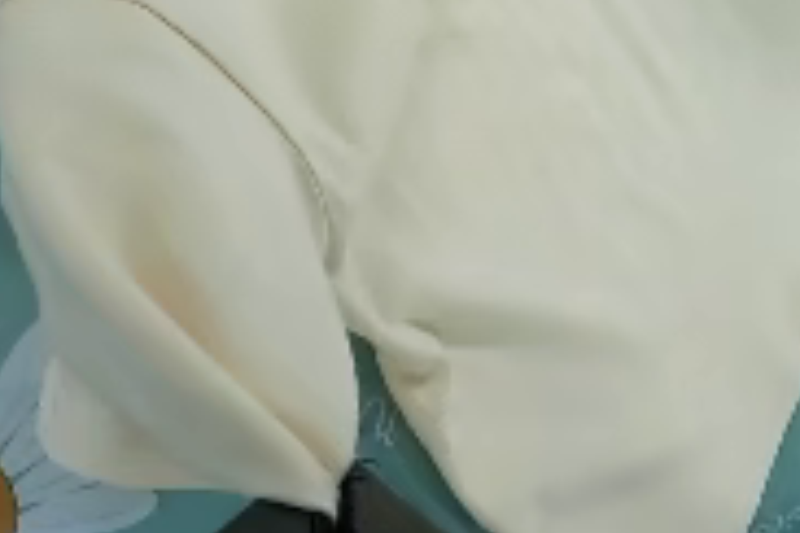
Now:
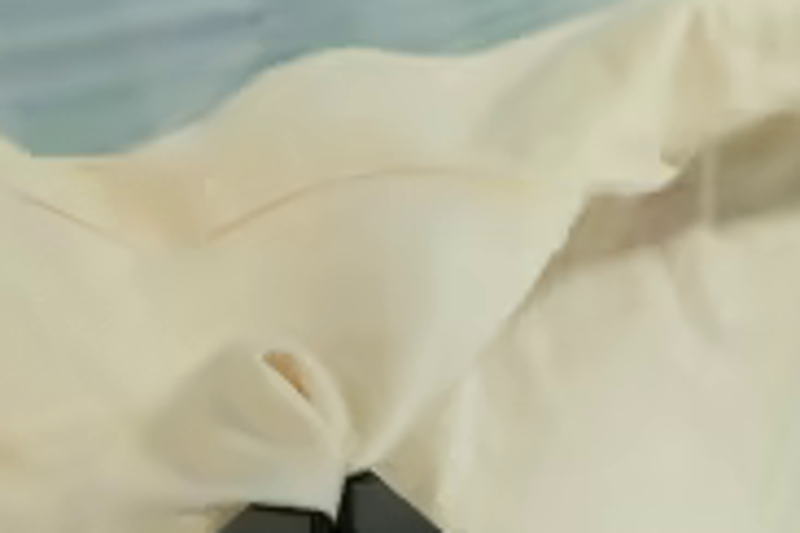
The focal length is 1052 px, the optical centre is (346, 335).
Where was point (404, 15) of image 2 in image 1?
out of view
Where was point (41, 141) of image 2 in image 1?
out of view
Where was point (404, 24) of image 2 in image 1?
out of view
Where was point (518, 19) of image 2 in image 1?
out of view
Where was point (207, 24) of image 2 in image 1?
out of view
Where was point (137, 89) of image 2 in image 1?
out of view
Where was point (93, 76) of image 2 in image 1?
out of view
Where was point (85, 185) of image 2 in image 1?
out of view
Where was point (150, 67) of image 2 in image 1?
out of view
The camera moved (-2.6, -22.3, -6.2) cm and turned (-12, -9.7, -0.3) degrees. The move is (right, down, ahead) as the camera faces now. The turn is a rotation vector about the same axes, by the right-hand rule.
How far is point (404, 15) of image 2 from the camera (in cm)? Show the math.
In image 1: out of view, so can't triangulate
Estimated depth ≈ 35.6 cm
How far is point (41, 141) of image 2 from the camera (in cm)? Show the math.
In image 1: out of view, so can't triangulate
Estimated depth ≈ 30.3 cm
